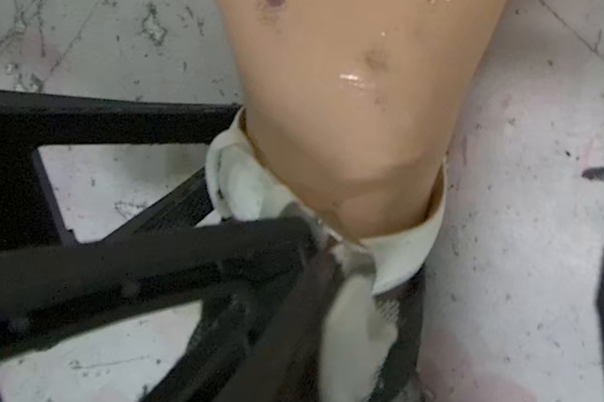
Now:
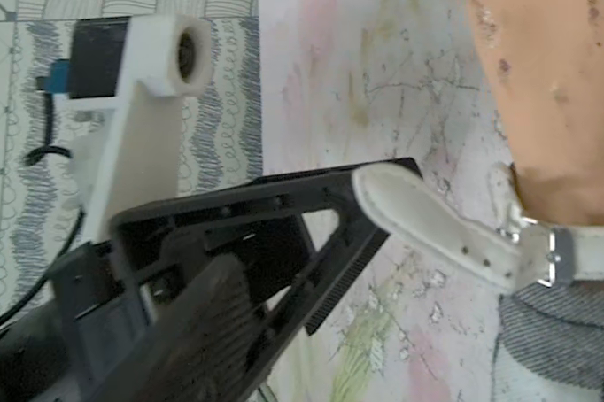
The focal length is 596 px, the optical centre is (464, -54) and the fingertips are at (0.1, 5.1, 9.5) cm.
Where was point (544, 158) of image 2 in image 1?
[346, 144]
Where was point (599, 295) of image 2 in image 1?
[387, 306]
